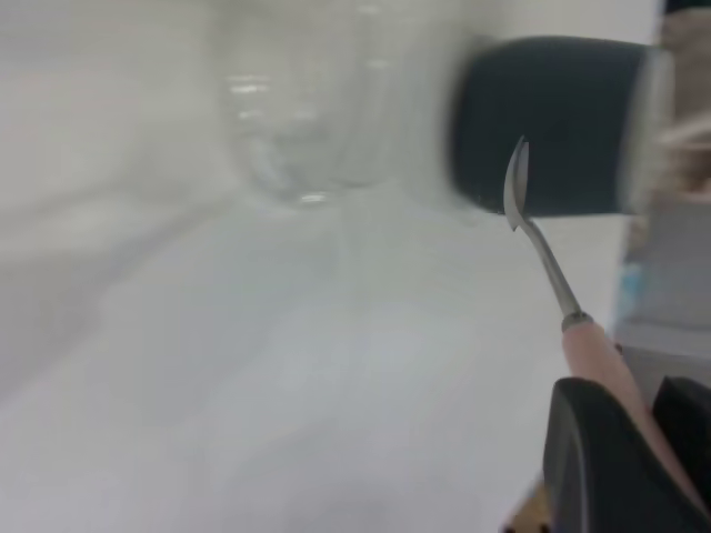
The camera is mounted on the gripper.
Query: Does the grey cup at (x=550, y=122) have a width larger than 6 inches? Yes or no?
Result: no
